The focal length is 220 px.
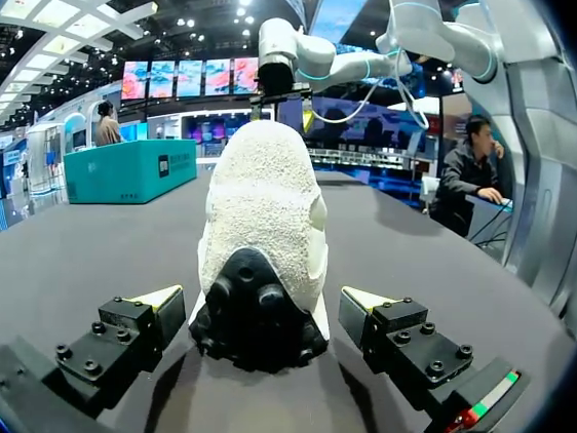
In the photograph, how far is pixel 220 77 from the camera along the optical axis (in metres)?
4.263

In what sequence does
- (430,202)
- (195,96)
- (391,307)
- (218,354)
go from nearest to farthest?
(391,307)
(218,354)
(430,202)
(195,96)

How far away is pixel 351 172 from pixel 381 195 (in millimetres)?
2220

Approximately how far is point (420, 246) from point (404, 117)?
256.0 centimetres

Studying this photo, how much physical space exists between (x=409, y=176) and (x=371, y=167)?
0.545m

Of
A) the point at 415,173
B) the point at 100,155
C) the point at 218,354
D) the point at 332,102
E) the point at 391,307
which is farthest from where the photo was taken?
the point at 415,173

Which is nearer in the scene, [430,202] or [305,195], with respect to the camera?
[305,195]

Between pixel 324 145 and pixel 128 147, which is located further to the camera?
pixel 324 145

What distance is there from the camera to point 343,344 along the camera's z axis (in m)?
0.122

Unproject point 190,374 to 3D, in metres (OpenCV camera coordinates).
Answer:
(-0.053, 0.090, 0.090)

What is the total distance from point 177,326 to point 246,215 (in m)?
0.068

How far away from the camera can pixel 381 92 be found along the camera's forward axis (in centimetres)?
240.1

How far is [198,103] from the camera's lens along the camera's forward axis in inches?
175.16

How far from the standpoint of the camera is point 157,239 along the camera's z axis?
0.249 metres

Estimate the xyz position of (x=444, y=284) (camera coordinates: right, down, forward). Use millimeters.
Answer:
(164, 71, 177)

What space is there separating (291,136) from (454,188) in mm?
1344

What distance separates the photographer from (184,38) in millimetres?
3592

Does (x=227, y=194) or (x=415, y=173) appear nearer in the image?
(x=227, y=194)

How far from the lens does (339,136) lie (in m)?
2.393

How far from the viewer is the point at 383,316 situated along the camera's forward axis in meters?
0.064

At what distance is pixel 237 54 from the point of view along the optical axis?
4107mm

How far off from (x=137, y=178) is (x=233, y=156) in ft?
1.361

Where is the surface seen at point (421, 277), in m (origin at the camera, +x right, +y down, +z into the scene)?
(0.142, 0.065, 0.194)
